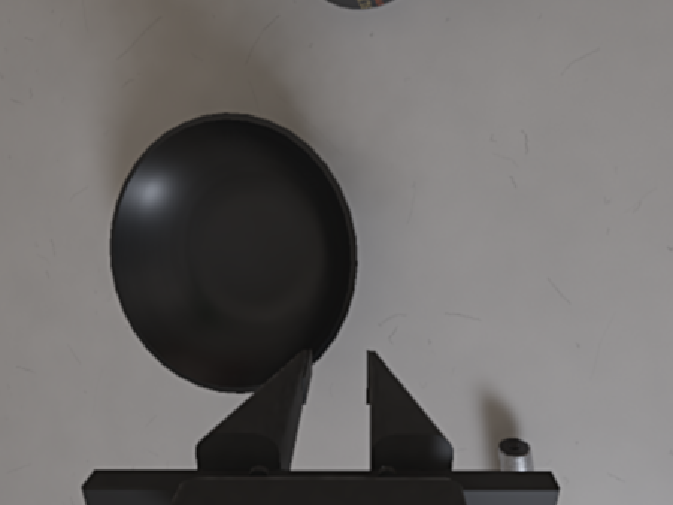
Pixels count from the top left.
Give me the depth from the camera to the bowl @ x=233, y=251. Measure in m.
0.206
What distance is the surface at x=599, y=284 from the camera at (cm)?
15.1
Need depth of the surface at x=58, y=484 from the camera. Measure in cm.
27.3
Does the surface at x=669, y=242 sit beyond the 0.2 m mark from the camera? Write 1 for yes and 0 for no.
0
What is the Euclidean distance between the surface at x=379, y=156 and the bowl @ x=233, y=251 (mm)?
95
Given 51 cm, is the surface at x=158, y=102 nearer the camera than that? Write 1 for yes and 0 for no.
1
